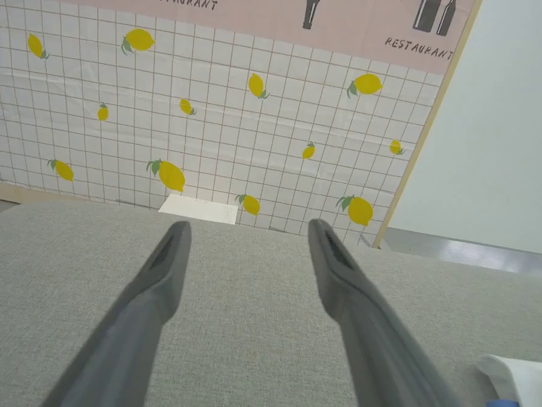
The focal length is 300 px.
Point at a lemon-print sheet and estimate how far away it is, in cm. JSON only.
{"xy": [161, 107], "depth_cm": 81.1}
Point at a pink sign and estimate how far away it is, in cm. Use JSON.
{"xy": [401, 32], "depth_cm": 69.1}
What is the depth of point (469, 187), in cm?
102.1
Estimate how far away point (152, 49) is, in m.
0.747
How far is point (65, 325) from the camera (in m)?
0.229
